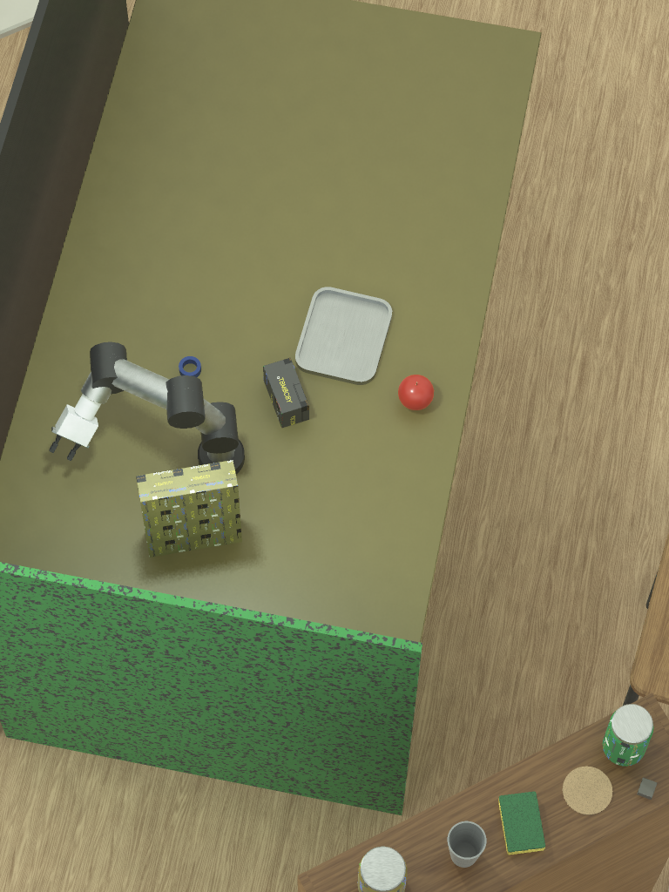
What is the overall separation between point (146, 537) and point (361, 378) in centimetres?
61.7

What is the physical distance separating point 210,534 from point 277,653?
292 millimetres

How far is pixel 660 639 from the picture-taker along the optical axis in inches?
203.97

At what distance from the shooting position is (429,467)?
4.880 metres

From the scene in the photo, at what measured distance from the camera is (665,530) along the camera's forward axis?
5803 mm

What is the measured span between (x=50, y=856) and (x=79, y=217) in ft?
4.987

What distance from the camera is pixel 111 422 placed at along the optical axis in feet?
16.148

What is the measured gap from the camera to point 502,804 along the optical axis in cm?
426.1

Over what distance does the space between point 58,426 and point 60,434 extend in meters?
0.018

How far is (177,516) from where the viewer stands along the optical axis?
4.627 m

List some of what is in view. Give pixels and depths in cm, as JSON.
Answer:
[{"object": "box", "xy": [190, 508], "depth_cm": 460.1}]

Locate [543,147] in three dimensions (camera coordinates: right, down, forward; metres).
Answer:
(0.577, -0.825, 6.305)

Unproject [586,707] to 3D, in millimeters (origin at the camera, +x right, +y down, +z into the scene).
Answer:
(618, 642, 5593)

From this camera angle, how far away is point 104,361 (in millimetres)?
4689

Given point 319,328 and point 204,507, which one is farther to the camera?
point 319,328

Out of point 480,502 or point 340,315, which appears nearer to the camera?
point 340,315

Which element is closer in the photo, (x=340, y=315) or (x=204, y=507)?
(x=204, y=507)

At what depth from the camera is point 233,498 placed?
4.598 metres
